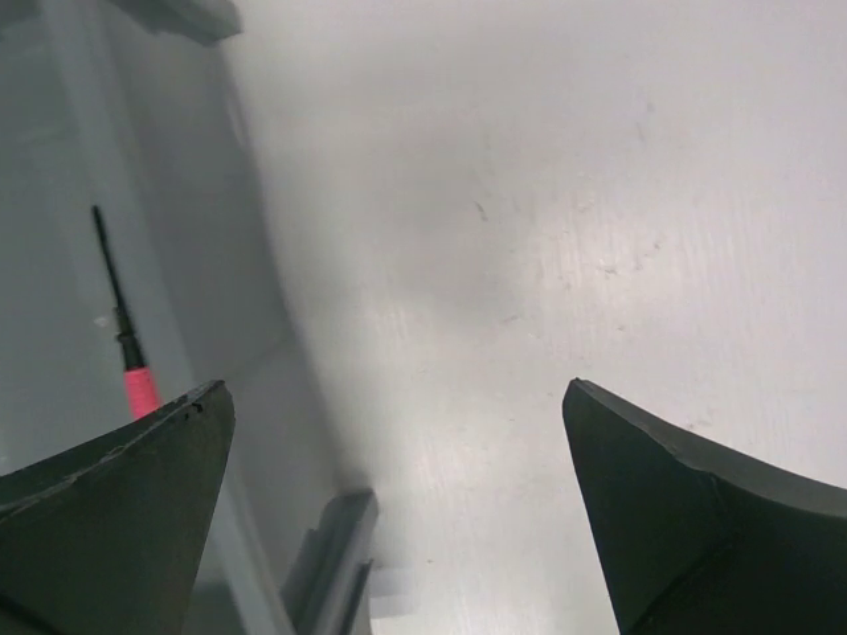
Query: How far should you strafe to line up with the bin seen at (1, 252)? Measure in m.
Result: Left 0.268 meters.
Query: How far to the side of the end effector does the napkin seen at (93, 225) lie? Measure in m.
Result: I'd need a view that shows the napkin, and this one doesn't.
